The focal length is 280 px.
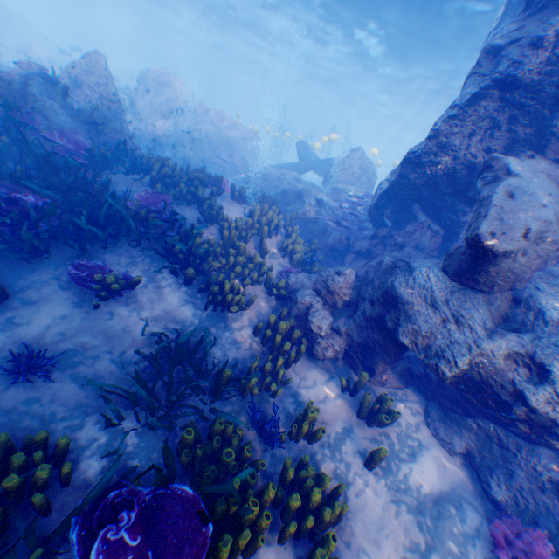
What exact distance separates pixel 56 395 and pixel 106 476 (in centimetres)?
169

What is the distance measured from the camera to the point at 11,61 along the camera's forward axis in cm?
2666

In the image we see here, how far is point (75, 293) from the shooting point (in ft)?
17.4

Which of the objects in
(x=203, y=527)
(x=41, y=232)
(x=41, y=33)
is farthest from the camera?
(x=41, y=33)

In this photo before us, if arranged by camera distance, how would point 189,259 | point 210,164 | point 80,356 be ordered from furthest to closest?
point 210,164 → point 189,259 → point 80,356

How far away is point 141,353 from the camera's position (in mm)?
4785

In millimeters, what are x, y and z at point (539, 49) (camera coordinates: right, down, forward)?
(4612, -4085, 4961)

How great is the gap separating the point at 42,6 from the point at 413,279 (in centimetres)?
12466

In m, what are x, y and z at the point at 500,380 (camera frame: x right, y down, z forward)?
(3.39, 1.54, 4.28)

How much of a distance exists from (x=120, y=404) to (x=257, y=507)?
2.52 m

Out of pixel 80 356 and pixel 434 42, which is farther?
pixel 434 42

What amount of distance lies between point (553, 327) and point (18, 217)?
30.4ft

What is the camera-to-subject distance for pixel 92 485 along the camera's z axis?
3398 mm

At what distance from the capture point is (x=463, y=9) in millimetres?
14234

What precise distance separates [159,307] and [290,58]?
40200 millimetres

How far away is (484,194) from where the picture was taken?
4695 millimetres

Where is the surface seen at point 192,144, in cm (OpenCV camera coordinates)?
(-583, -905, 1873)

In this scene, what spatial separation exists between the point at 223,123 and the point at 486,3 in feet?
51.8

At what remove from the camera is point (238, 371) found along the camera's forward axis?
5.59m

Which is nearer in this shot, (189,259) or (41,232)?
(41,232)

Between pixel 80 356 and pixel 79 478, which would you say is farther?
pixel 80 356

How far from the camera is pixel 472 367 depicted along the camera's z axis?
445 cm

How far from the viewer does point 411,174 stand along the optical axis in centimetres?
703
